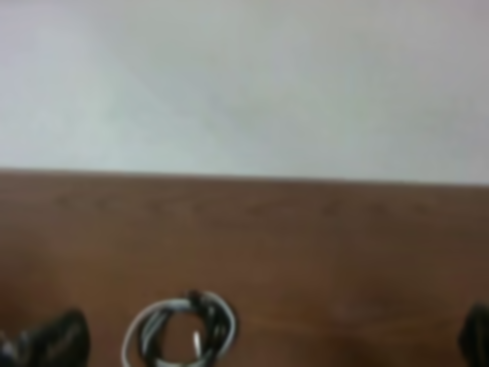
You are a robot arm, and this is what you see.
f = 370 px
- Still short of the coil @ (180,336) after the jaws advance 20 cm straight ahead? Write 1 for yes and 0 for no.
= 1
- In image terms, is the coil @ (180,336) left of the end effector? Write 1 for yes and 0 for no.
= 1
